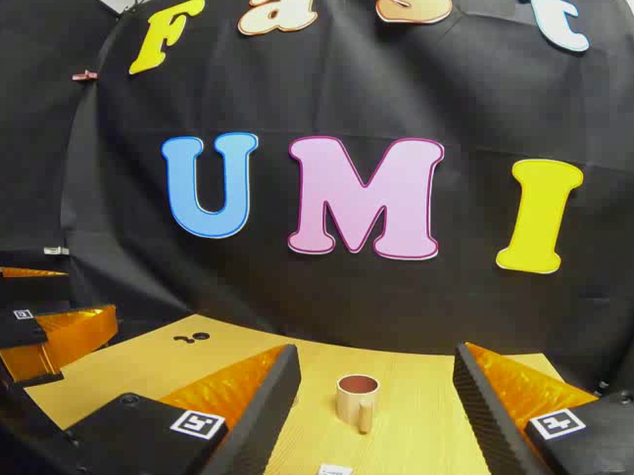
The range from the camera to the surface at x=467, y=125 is 57.6 cm.
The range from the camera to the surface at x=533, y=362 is 63.0 cm.
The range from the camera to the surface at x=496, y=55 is 50.5 cm.
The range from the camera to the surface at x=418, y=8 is 52.9 cm.
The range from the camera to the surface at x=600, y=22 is 36.5 cm.
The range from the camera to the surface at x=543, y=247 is 58.4 cm.
